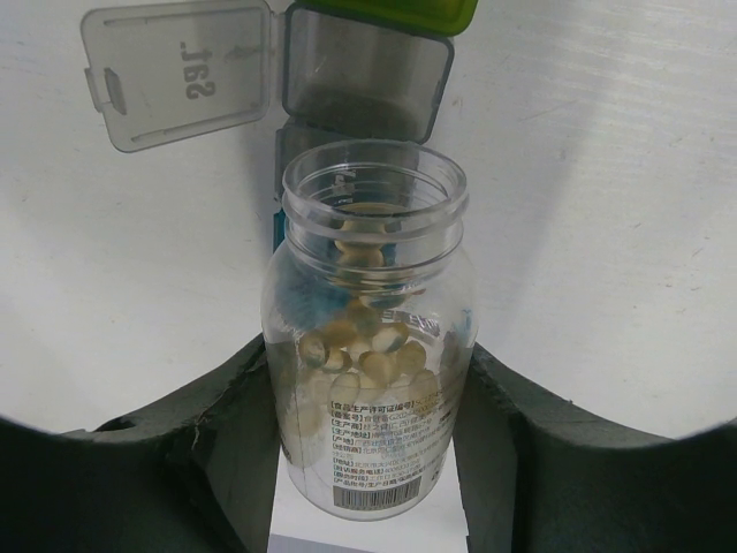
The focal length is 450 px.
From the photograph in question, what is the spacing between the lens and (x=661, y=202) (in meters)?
0.142

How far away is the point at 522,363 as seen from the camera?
217 mm

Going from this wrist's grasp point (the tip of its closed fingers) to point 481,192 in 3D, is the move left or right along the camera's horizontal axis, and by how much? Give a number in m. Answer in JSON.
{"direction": "right", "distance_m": 0.037}

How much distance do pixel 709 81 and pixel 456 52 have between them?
6.5cm

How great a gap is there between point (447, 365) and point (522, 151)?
0.244ft

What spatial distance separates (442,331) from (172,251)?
5.64 inches

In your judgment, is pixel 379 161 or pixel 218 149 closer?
pixel 379 161

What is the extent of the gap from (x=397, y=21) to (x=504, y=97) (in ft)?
0.149

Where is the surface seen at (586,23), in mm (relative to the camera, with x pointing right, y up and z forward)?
(53, 63, 109)

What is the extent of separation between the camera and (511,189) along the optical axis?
0.482 feet

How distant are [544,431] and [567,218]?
105mm

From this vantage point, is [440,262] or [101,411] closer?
[440,262]

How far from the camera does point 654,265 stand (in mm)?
161

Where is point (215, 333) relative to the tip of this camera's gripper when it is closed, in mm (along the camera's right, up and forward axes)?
(-81, -10, 90)

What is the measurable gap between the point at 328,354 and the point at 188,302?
15.3cm

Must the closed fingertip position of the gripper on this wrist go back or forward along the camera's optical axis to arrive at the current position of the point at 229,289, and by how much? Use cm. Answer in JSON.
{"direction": "forward", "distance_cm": 5.9}

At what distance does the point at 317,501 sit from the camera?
0.398 feet

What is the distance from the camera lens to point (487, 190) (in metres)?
0.148

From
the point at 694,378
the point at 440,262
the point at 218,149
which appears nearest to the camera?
the point at 440,262

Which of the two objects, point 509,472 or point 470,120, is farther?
point 470,120

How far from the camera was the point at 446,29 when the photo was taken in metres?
0.092

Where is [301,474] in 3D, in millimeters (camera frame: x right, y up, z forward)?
(-18, -51, 119)

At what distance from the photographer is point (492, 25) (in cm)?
11.2

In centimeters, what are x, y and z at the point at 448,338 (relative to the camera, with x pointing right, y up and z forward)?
(1.7, -1.2, 9.7)

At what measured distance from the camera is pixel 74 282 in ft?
0.734

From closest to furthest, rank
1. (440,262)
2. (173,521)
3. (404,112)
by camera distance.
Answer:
(173,521) < (440,262) < (404,112)

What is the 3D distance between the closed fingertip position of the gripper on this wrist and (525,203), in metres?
0.068
